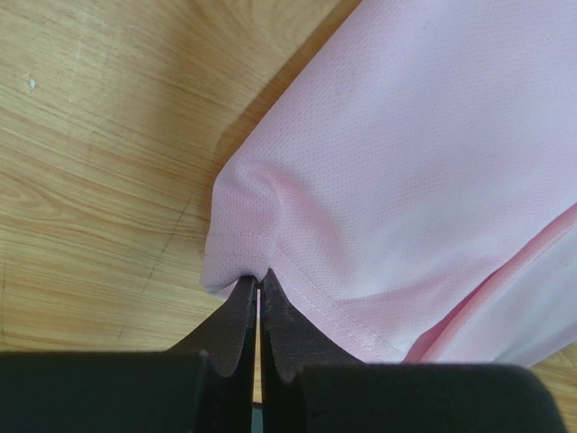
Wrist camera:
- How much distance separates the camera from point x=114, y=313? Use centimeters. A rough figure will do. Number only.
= 16
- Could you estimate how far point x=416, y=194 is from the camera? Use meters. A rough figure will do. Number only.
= 0.16
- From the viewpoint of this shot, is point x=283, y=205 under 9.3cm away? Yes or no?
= No
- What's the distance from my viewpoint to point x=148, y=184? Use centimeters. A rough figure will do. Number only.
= 14
